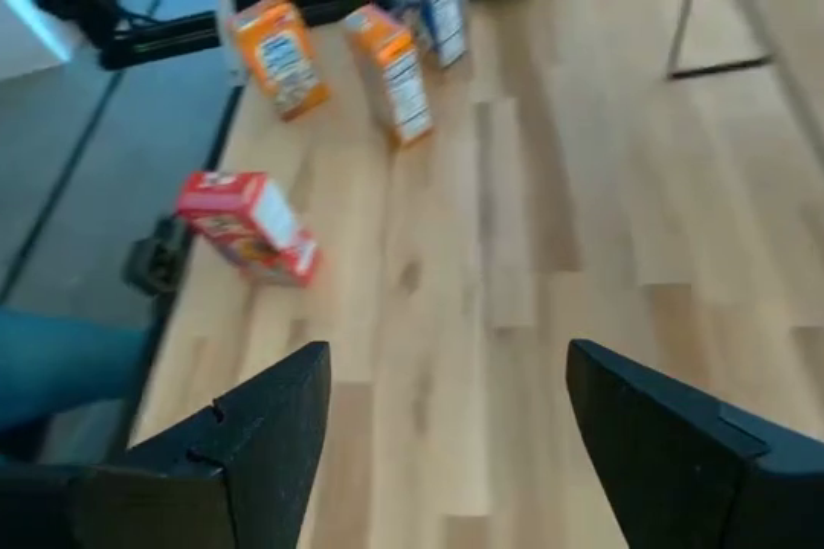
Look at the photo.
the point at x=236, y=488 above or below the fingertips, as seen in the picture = below
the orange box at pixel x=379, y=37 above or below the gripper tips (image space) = above
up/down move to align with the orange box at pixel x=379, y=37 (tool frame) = up 4.0 inches
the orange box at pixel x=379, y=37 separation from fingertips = 16.6 inches
